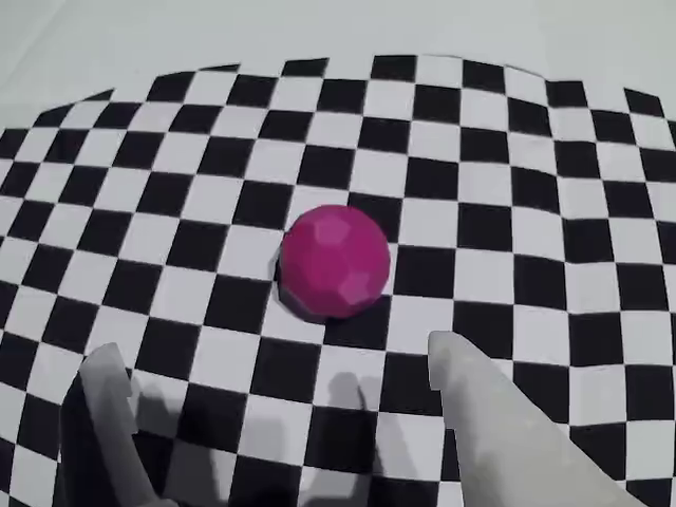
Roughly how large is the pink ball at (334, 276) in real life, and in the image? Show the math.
True size ≈ 3.3 cm
Edge pixels: (334, 205), (334, 317)
Size in the image = 317 - 205 = 112 px
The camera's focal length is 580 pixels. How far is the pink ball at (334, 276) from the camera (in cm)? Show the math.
Distance from the camera = focal length × true size / size in the image = 580 × 3.3 / 112 = 17.1 cm
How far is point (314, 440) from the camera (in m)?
0.16
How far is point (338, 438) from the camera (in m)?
0.16
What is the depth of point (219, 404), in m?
0.17
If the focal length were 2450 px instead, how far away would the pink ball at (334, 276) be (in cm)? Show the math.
Distance from the camera = focal length × true size / size in the image = 2450 × 3.3 / 112 = 72.2 cm
